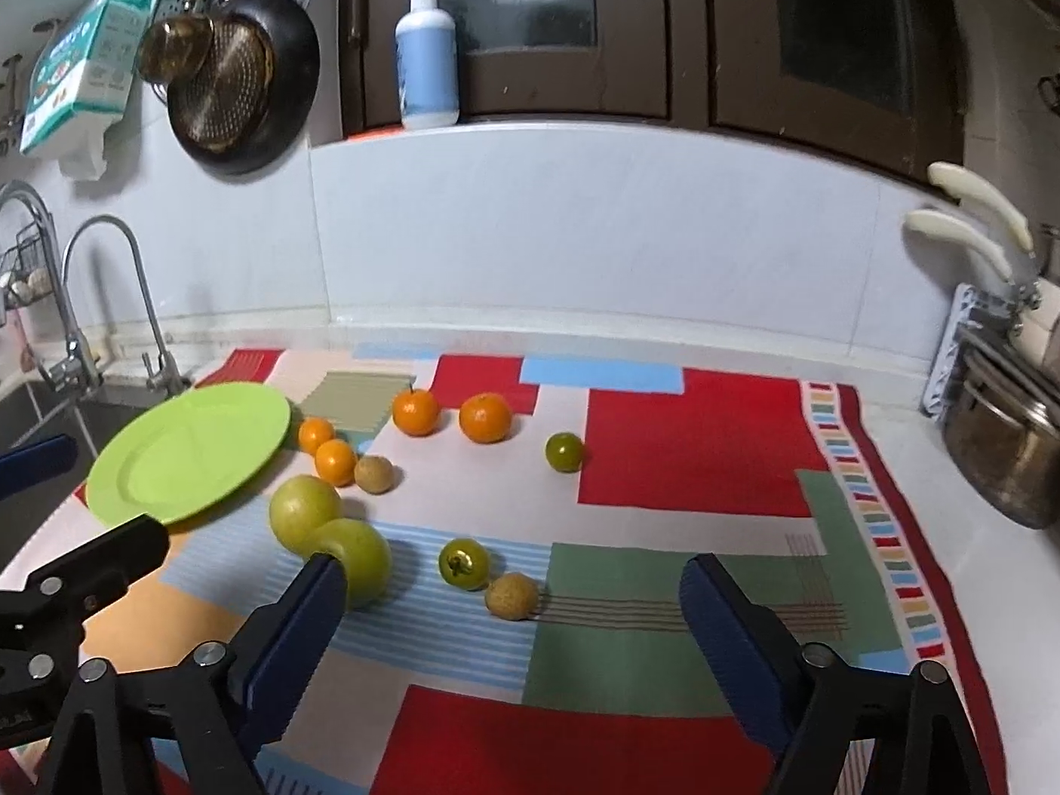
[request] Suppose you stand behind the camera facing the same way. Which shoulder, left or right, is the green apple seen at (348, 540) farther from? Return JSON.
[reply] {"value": "right"}
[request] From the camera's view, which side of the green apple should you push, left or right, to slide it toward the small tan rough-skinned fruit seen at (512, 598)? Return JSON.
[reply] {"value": "left"}
